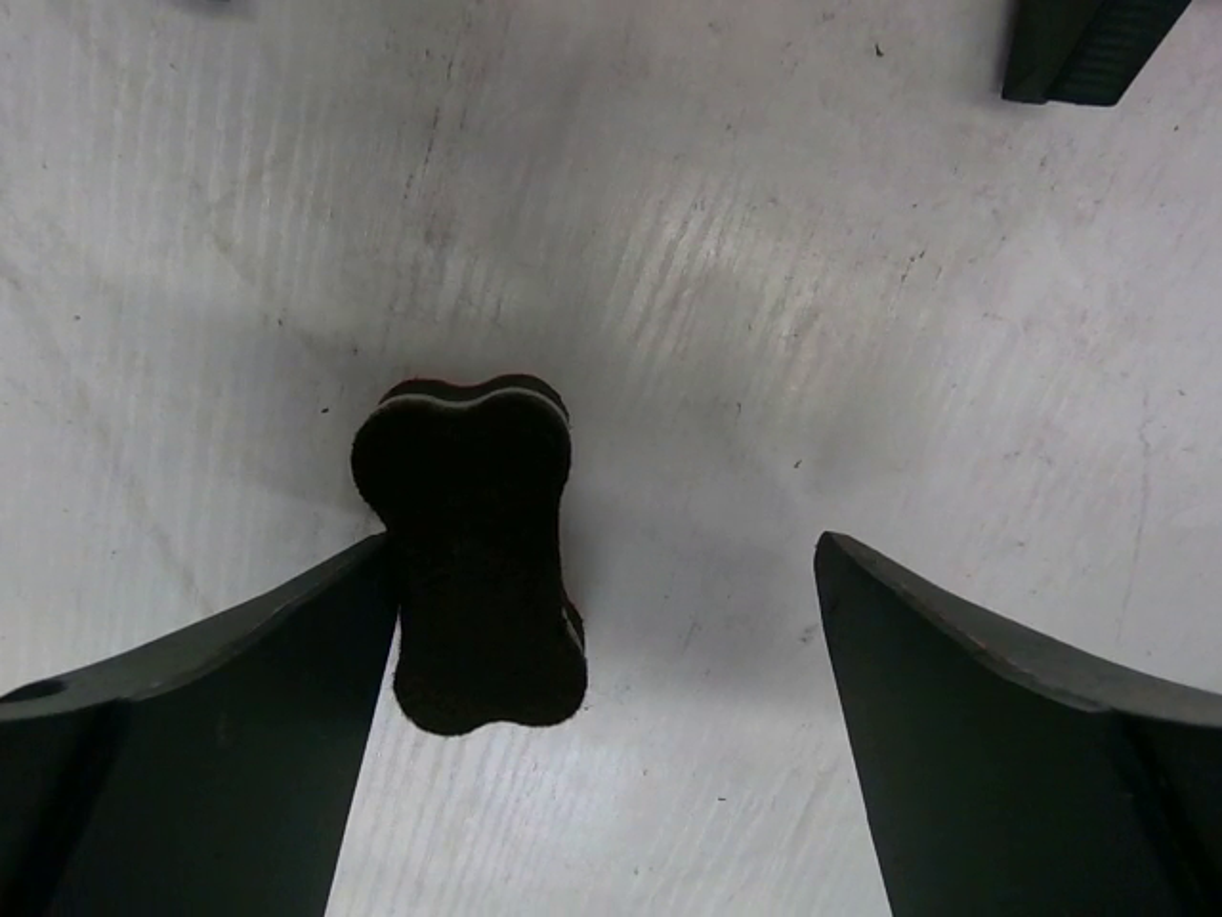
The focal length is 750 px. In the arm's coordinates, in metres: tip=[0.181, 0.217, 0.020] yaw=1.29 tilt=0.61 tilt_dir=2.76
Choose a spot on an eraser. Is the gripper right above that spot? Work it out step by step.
Eraser: pixel (468, 556)
Spot straight below the gripper: (603, 533)
Offset right in the picture ≈ -0.026 m
Offset up in the picture ≈ 0.003 m
Picture right, in the arm's axes = (cos(yaw), sin(yaw)) = (cos(1.29), sin(1.29)) = (0.277, 0.961)
Picture up, in the arm's axes = (-sin(yaw), cos(yaw)) = (-0.961, 0.277)
Move = offset right · picture right + offset up · picture up = -0.026 · (0.277, 0.961) + 0.003 · (-0.961, 0.277) = (-0.010, -0.024) m
New position = tip + move = (0.181, 0.217) + (-0.010, -0.024) = (0.171, 0.193) m
Distance to move = √((-0.010)² + (-0.024)²) = 0.026 m
Lined up (within 0.02 m)? 0.026 ≥ 0.02, so no
